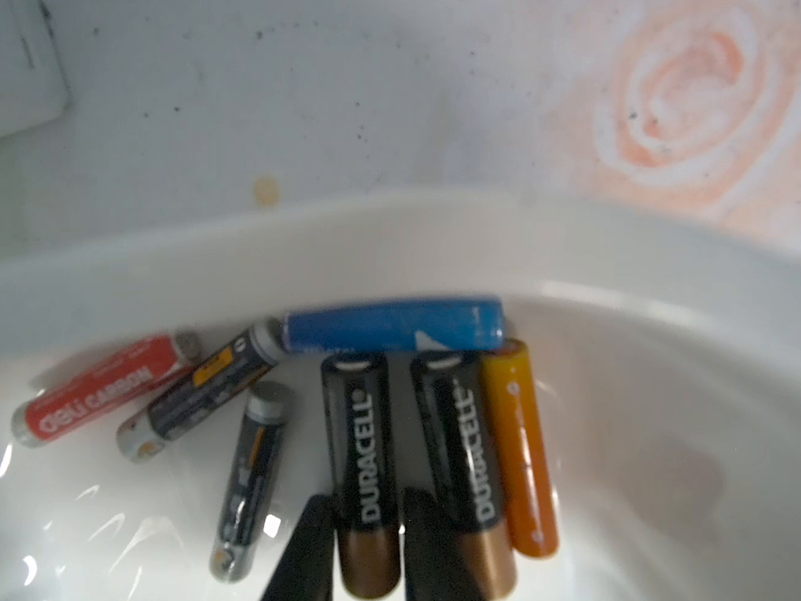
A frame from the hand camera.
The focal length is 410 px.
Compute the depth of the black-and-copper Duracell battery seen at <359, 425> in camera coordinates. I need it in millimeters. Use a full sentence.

The z-distance from the camera to the black-and-copper Duracell battery seen at <359, 425> is 81 millimeters.

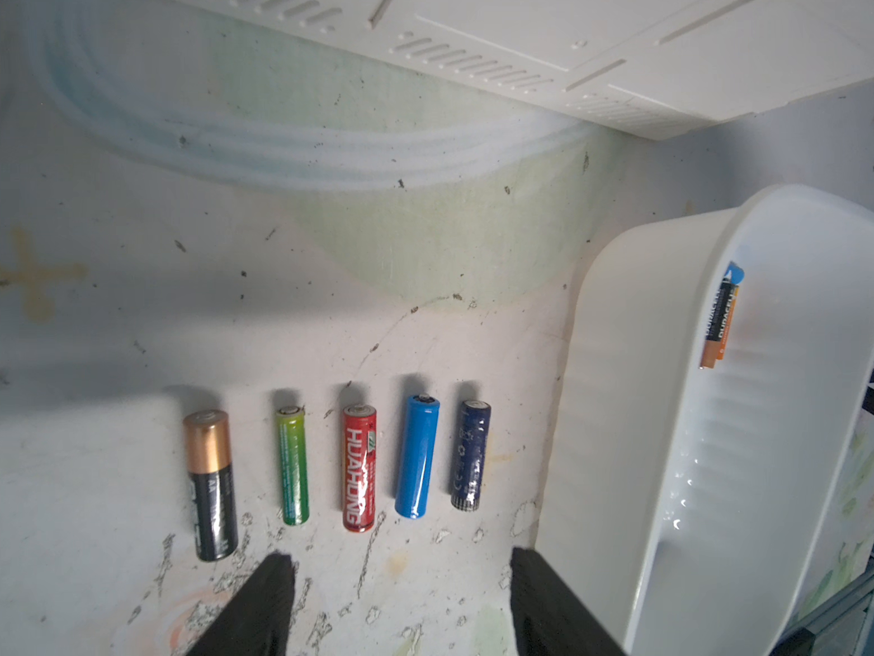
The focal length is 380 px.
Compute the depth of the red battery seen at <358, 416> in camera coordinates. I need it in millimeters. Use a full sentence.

The z-distance from the camera to the red battery seen at <358, 416> is 144 millimeters.

